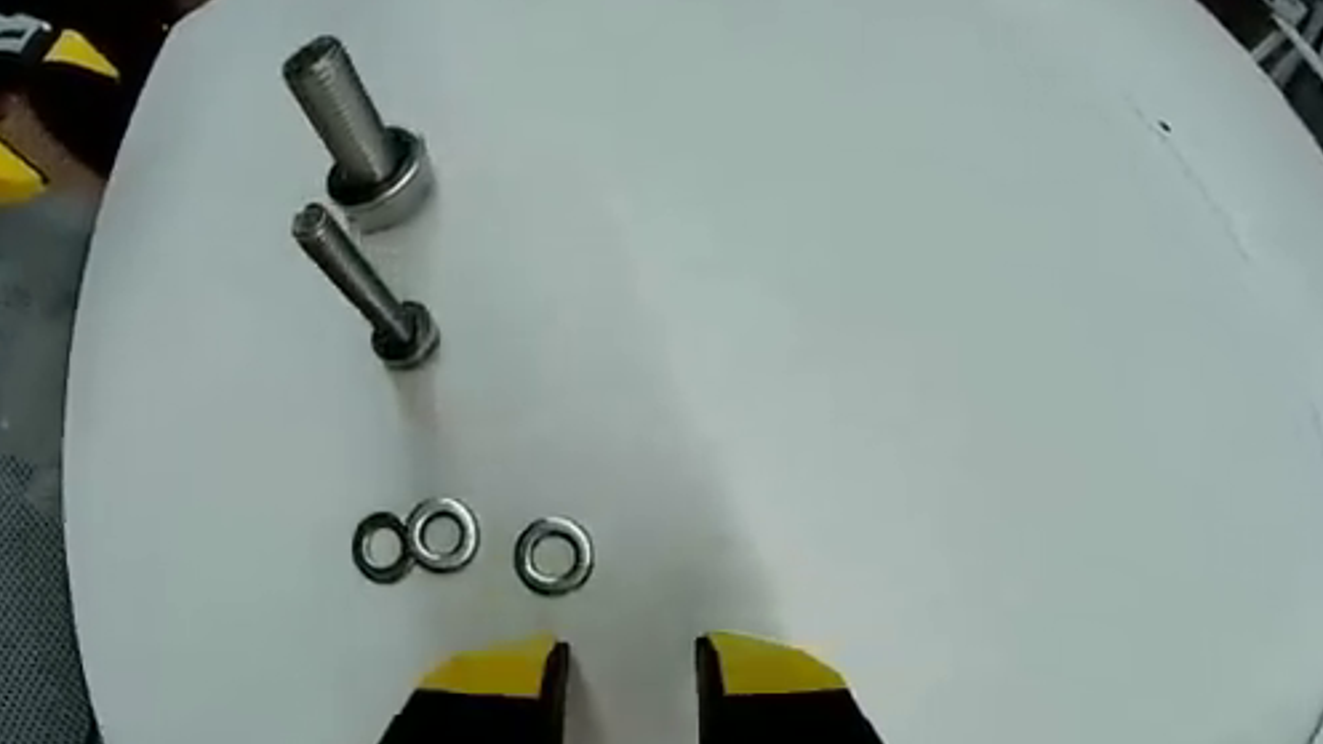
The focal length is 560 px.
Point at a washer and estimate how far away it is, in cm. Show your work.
Location: (548, 529)
Edge pixels: (554, 518), (554, 596)
Apparent size = 596 - 518 = 78 px
Real size ~ 1.9 cm
Depth = focal length * real size / apparent size = 560 * 1.9 / 78 = 13.6 cm
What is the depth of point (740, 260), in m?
0.160
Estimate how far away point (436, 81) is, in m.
0.207
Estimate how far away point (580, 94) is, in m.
0.193
